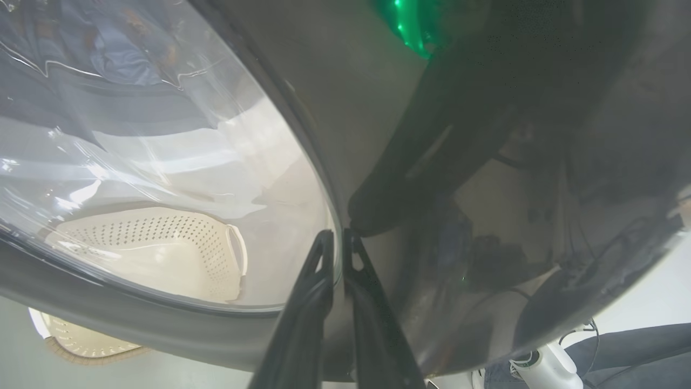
Input: Please verify whether the lens is less than 20 centimeters from the point at (166, 370).
Output: No.
Input: The point at (144, 362) — depth in centimeters? No need to be exact.
Output: 47 centimeters.
Input: How far apart, point to point, are the point at (144, 362) and the point at (166, 370) in centimeters? No need to be exact.
Output: 4 centimeters.
